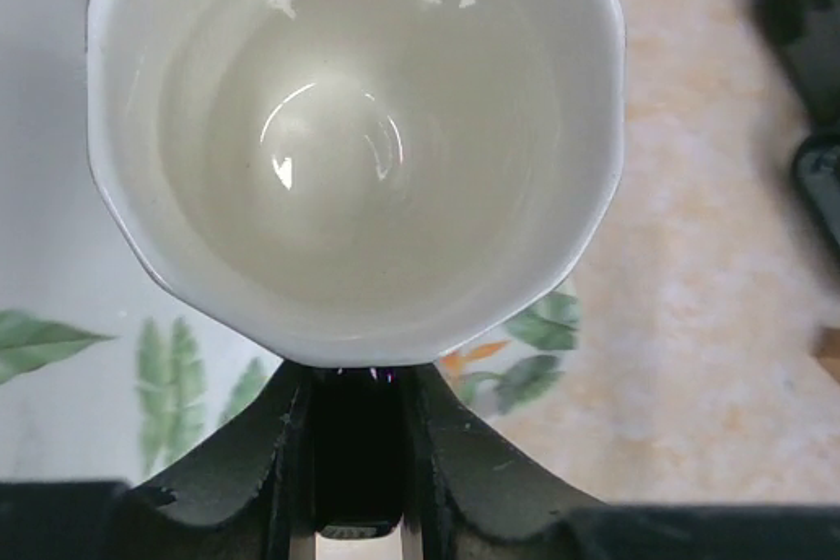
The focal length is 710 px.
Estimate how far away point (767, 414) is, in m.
0.458
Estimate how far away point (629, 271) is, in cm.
42.4
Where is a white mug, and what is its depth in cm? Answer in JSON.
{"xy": [355, 43], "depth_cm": 13.3}
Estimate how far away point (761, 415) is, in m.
0.456
